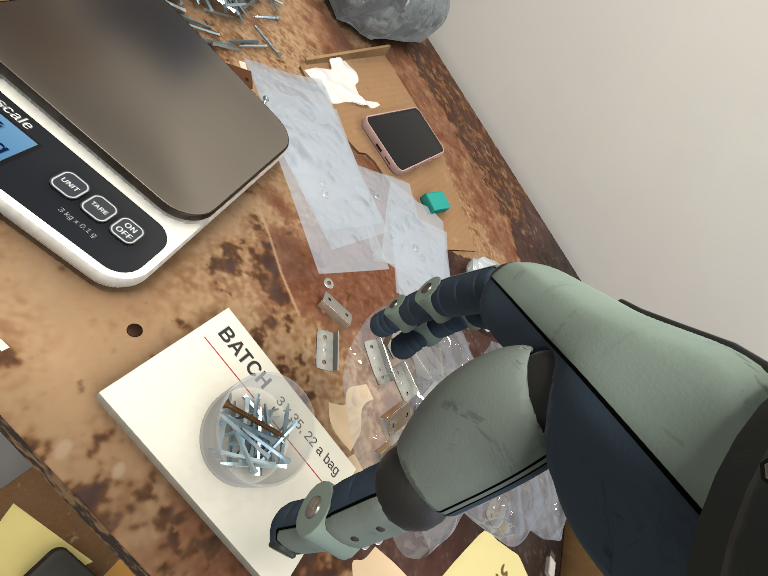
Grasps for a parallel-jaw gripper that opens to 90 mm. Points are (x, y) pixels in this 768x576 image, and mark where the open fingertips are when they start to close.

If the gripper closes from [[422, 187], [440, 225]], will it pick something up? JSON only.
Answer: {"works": true}

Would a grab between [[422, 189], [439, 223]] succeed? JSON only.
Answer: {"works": true}

